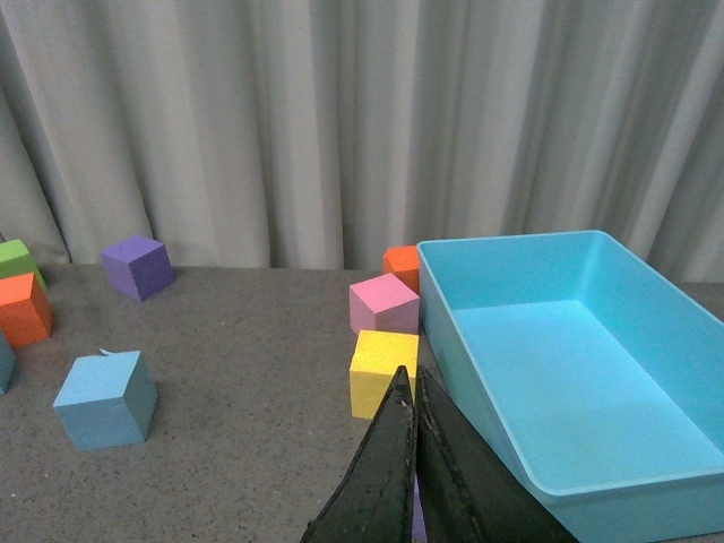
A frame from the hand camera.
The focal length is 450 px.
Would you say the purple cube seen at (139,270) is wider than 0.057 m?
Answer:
yes
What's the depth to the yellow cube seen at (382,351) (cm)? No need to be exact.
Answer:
41 cm
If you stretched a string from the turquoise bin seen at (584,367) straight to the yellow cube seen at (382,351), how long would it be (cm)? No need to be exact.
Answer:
23 cm
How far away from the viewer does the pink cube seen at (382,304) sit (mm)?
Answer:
476 mm
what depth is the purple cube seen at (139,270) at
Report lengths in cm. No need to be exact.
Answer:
58 cm
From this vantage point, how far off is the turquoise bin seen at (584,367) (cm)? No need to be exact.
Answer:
48 cm
